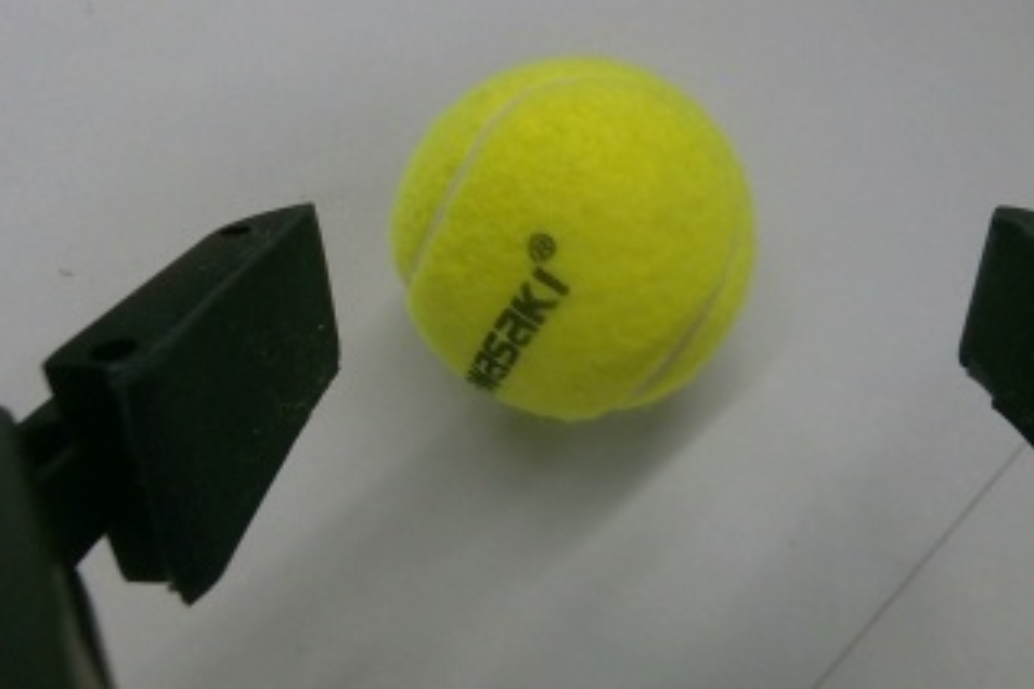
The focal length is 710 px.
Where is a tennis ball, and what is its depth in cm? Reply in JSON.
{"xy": [573, 232], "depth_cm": 10.2}
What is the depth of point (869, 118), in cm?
20.8
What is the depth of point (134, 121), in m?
0.170
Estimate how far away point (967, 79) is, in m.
0.223
